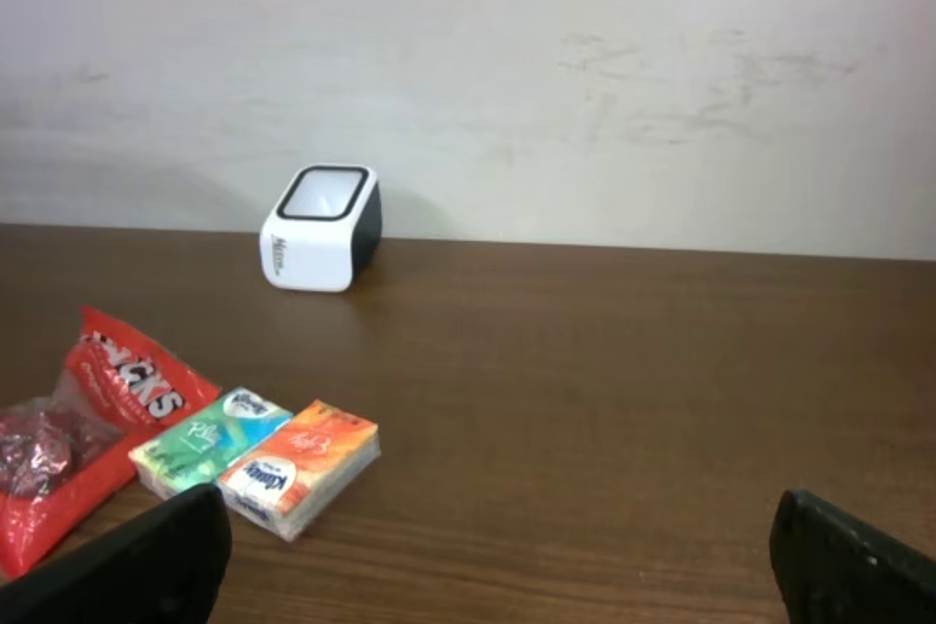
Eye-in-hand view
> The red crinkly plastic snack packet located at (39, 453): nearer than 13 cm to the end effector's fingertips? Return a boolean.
False
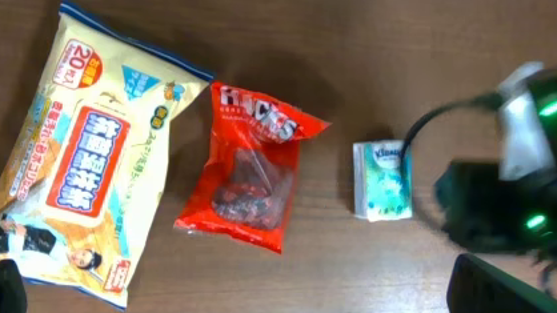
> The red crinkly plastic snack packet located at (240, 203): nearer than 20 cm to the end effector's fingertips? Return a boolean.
False
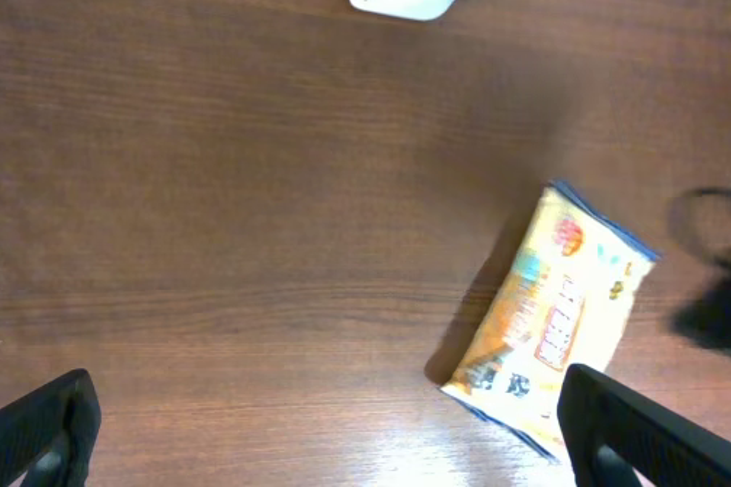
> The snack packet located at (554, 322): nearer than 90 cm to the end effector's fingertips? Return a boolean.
True
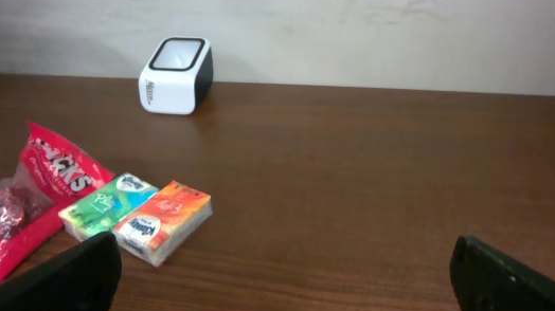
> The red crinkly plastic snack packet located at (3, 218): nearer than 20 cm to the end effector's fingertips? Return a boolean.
False
